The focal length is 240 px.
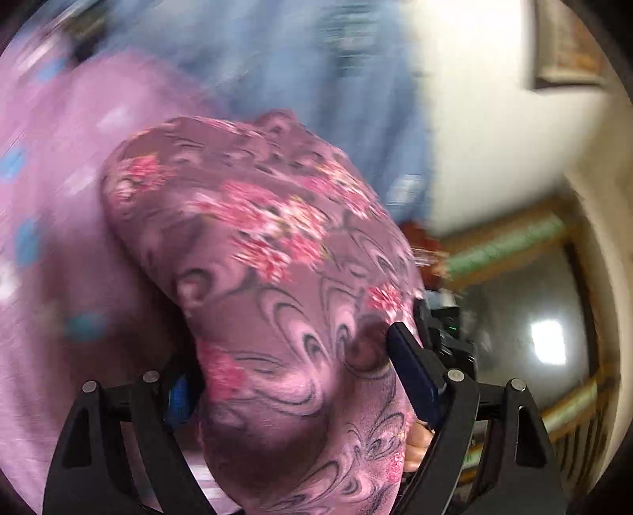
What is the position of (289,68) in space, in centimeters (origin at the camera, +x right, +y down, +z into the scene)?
(-2.5, -30.8, 30.5)

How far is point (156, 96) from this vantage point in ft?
0.657

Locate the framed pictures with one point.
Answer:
(570, 44)

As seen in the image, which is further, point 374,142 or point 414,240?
point 414,240

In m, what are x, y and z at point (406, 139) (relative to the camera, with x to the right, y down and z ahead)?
(0.272, -0.322, 0.558)

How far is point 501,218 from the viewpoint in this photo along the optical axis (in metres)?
1.578

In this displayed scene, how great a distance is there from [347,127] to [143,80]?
1.282 feet

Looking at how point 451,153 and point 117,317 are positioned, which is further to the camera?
point 451,153

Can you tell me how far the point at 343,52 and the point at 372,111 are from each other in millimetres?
157

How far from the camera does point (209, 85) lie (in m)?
0.268

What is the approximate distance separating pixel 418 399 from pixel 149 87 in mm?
361

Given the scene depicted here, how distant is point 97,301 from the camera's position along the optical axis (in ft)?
0.318

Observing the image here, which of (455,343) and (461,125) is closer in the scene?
(455,343)

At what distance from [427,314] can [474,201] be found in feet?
5.786

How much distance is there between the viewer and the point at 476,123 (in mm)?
783

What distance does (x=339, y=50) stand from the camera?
0.994 ft

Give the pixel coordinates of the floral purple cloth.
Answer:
[285,285]

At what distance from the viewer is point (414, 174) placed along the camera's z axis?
709 mm

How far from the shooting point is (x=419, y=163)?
0.677m
